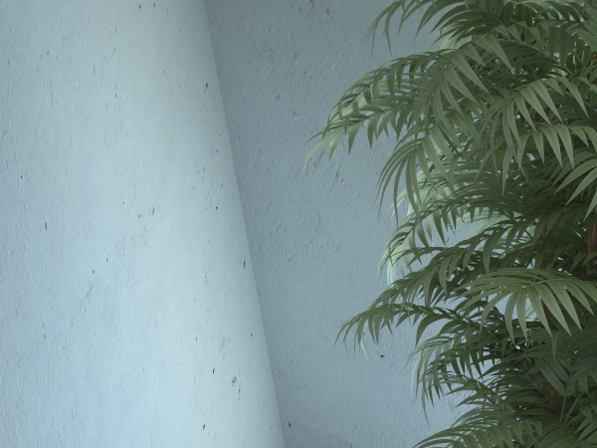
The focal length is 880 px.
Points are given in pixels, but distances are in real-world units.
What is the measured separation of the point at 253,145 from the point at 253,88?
186mm

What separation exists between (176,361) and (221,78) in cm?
81

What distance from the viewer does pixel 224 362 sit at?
2684mm

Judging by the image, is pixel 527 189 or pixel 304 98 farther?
pixel 304 98

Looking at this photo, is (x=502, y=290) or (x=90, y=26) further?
(x=90, y=26)

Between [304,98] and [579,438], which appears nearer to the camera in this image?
[579,438]

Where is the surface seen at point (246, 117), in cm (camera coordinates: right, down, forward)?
(-15, -31, 258)

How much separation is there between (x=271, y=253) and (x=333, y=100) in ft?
1.94

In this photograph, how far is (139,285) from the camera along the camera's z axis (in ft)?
7.04

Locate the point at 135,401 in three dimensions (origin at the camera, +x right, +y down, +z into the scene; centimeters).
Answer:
(-40, 44, 215)

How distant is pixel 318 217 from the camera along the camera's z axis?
269 centimetres

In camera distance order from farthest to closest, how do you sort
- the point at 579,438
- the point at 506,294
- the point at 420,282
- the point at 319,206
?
1. the point at 319,206
2. the point at 420,282
3. the point at 579,438
4. the point at 506,294

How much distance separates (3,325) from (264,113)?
114 cm

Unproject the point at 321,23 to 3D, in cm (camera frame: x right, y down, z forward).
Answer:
(6, -53, 235)

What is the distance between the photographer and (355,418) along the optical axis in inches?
122

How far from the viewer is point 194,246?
2.44 meters

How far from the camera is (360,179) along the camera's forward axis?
2573 mm

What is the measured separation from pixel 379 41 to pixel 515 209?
0.94 m

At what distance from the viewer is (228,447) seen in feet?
9.02

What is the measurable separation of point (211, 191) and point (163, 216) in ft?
0.99

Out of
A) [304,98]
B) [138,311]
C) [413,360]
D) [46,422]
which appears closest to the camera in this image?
[46,422]

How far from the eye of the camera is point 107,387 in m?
2.02

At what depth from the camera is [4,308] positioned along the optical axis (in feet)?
5.39
